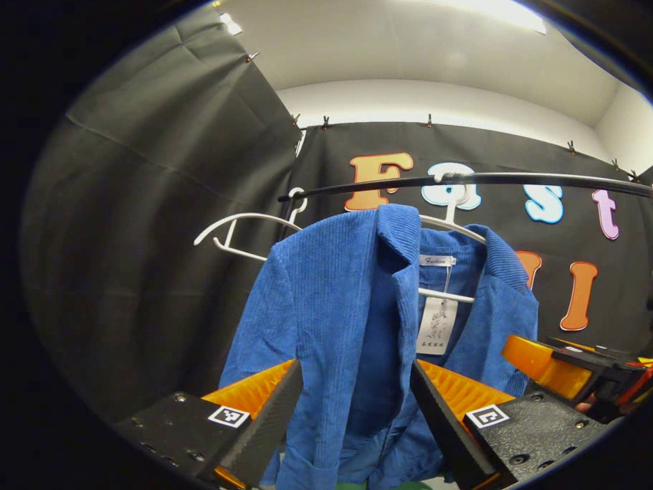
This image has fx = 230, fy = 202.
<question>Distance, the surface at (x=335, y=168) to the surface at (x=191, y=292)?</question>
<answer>about 771 millimeters</answer>
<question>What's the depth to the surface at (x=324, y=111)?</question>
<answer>about 1514 millimeters</answer>
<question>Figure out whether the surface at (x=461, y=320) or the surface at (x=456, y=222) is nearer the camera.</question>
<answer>the surface at (x=461, y=320)</answer>
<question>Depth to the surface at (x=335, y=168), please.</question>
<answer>about 931 millimeters</answer>
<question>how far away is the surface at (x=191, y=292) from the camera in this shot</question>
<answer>about 609 millimeters</answer>
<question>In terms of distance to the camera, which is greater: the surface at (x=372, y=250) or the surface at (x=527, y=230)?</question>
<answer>the surface at (x=527, y=230)</answer>
